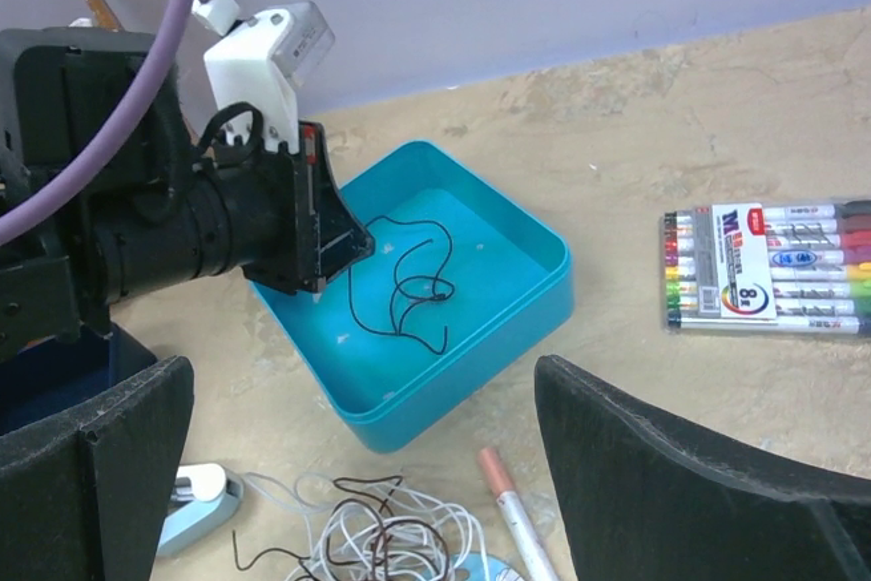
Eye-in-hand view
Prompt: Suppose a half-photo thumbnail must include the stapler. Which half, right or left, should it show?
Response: left

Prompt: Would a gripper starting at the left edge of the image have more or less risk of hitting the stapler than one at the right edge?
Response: more

